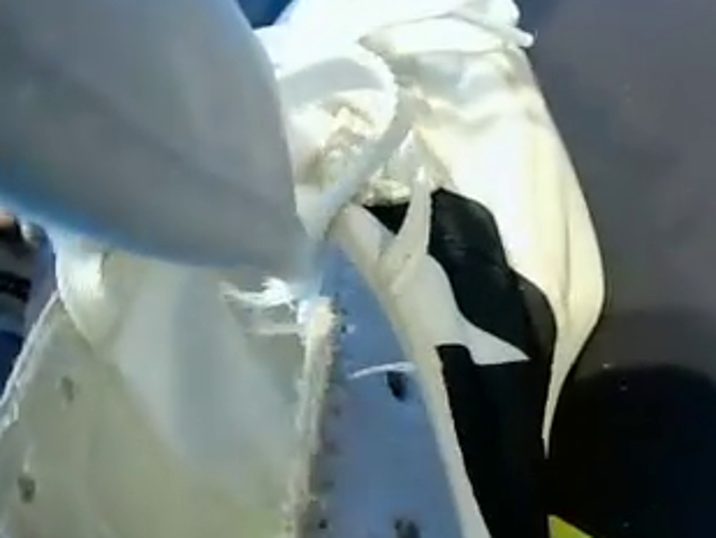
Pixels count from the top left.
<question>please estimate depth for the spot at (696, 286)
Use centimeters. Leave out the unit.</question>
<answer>11.5</answer>
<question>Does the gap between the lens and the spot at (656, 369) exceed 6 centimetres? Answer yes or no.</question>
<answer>yes</answer>
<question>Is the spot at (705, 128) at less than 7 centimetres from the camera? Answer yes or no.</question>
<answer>no</answer>
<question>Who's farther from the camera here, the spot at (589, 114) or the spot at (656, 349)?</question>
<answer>spot at (589, 114)</answer>
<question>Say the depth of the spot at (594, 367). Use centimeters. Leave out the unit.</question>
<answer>12.4</answer>
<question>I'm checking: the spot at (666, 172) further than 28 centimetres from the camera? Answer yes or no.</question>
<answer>no</answer>
